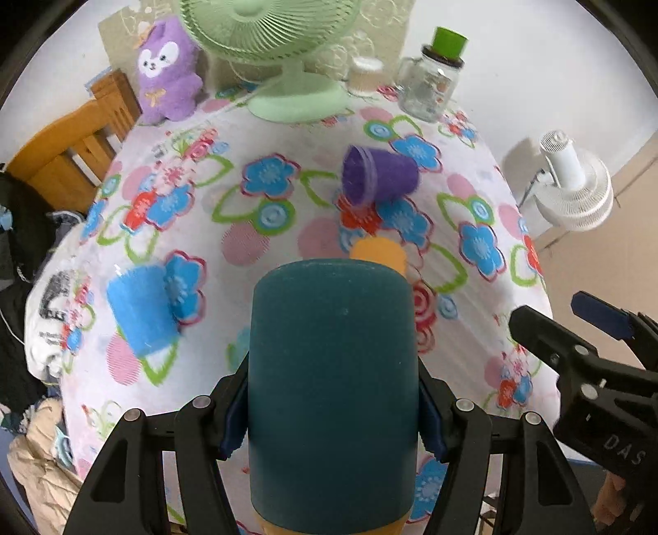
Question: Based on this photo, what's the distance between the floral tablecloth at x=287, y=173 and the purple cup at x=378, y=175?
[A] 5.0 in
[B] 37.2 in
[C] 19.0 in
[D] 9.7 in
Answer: A

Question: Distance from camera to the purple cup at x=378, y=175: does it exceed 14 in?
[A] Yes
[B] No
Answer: B

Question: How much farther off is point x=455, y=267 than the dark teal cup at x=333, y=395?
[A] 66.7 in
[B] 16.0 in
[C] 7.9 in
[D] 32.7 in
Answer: C

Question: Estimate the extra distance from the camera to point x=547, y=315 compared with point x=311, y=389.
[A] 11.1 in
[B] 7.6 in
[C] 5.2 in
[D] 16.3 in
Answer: B

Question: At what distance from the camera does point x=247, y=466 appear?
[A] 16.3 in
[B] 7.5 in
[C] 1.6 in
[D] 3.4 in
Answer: B

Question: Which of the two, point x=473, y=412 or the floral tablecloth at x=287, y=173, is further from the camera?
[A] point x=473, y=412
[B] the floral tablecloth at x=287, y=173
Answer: B

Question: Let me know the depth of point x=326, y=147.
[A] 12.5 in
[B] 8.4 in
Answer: A

